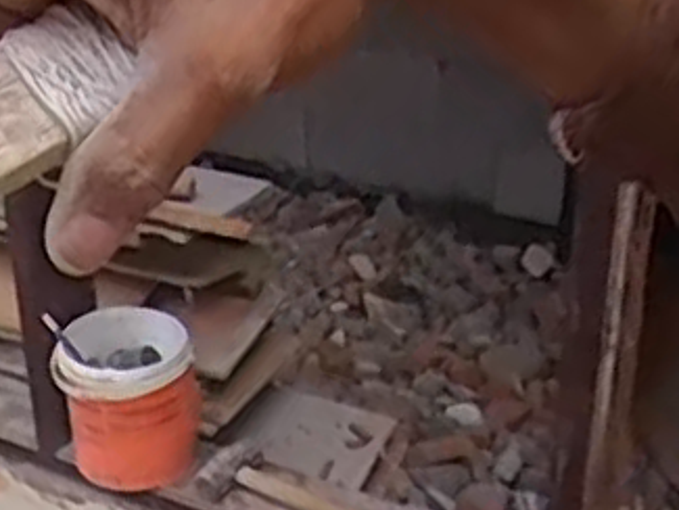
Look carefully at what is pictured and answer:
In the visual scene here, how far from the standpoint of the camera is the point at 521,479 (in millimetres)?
2607

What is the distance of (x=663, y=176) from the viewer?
1.148 ft

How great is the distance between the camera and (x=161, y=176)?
271mm

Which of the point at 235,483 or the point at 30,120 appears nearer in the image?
the point at 30,120

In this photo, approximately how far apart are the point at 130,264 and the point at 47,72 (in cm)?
151.0

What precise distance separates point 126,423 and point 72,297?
216 mm

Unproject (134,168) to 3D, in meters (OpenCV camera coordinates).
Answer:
(-0.045, -0.019, 0.267)

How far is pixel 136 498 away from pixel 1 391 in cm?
33.2

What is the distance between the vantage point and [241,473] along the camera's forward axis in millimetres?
1642

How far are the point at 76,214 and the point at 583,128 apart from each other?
14.1 centimetres

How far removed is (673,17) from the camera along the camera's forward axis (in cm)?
30.8

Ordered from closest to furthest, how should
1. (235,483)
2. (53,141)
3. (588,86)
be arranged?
1. (53,141)
2. (588,86)
3. (235,483)

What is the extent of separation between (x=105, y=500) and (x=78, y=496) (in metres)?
0.060

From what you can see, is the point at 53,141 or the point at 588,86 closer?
the point at 53,141

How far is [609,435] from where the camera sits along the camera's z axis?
1337 millimetres

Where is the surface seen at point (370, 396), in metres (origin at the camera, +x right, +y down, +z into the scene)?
(0.071, 0.330, 2.866)

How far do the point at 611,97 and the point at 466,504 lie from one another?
2231mm

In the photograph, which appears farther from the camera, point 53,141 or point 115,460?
point 115,460

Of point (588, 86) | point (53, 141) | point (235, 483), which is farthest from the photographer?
point (235, 483)

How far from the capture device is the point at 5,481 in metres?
1.826

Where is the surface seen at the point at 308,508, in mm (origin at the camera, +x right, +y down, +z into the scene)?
(-41, 335, 1605)

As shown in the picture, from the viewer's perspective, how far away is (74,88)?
27.3cm

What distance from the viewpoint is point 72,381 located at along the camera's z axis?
160.9cm
